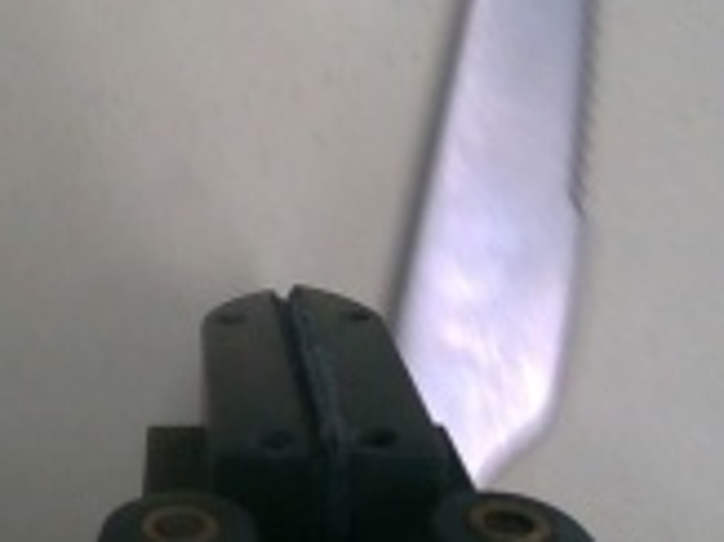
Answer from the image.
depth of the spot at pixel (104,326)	129 mm
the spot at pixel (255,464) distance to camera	76 mm
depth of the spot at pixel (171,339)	129 mm
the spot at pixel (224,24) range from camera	137 mm
